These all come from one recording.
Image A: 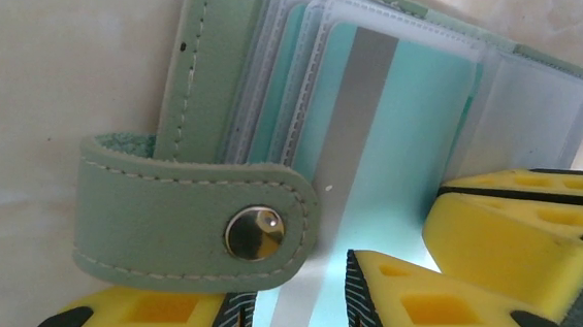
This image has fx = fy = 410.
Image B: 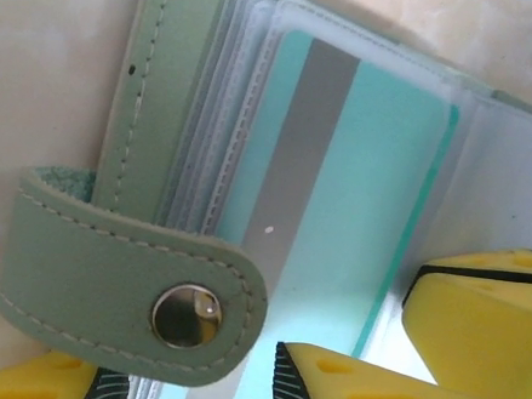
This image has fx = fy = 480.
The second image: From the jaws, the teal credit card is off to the right as seen in the photo.
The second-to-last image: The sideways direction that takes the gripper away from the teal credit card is left.
